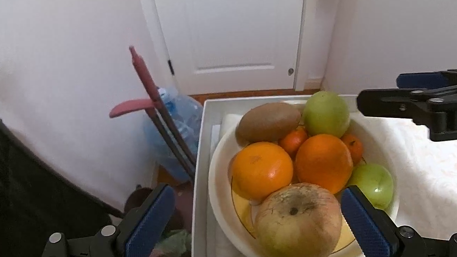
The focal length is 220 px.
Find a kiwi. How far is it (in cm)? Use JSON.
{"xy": [269, 121], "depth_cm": 20.6}
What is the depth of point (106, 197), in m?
0.579
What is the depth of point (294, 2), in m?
0.936
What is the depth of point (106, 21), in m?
0.579
